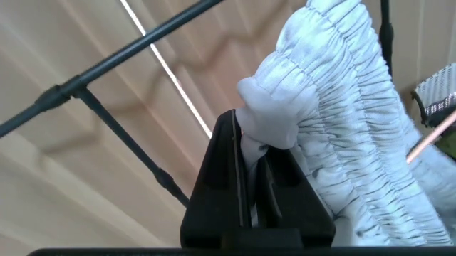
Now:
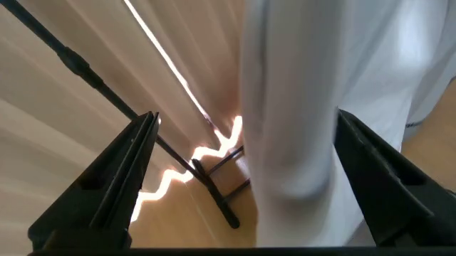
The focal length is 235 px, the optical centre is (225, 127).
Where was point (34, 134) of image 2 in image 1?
[114, 221]
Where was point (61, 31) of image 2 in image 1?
[151, 144]
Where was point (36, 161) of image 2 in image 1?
[110, 244]
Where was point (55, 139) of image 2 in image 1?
[129, 226]
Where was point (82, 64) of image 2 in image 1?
[168, 179]
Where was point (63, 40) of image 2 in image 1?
[151, 150]
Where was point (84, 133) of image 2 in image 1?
[152, 221]
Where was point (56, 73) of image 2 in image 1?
[140, 172]
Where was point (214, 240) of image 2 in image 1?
out of view
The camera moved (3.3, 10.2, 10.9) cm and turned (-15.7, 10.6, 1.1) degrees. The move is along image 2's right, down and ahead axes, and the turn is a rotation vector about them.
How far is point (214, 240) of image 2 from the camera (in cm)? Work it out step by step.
Same point in image 1: out of view, so can't triangulate
Estimated depth: about 102.9 cm
